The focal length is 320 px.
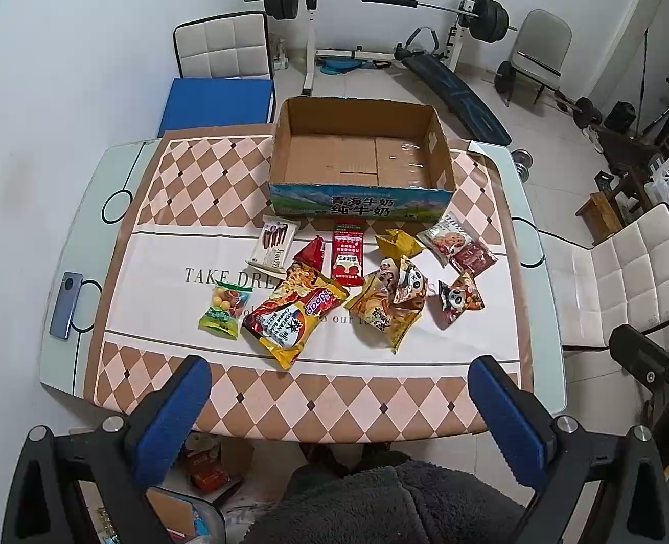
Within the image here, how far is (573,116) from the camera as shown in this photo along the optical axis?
1921mm

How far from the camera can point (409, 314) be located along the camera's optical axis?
0.485 meters

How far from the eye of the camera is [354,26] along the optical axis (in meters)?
1.724

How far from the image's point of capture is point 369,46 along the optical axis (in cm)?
187.7

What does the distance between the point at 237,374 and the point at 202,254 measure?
9.49 inches

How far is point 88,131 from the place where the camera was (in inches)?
23.33

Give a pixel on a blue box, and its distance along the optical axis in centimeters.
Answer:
(218, 105), 102.8 centimeters

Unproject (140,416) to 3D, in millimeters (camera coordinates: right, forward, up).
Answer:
(-62, 78, -46)

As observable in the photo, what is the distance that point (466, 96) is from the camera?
162.7 cm

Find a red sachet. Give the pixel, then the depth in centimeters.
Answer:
[349,251], 57.8 centimeters

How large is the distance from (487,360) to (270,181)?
1.570 ft

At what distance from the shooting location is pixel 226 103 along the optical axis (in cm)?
103.5

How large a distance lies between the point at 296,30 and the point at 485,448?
2759mm

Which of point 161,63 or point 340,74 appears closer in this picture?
point 161,63

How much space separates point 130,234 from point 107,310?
0.581 feet

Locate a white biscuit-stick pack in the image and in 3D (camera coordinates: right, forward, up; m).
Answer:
[275,245], at (-0.107, 0.558, 0.047)

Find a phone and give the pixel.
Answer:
[68, 299]

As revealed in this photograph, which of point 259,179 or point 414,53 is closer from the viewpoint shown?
point 259,179

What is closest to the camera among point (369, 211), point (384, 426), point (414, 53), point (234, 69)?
point (384, 426)

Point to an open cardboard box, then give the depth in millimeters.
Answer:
(362, 194), 529 millimeters

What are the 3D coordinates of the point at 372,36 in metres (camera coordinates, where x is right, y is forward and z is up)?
(0.270, 1.787, 1.695)

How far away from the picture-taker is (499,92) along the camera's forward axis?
6.428ft

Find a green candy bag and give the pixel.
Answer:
[226, 309]
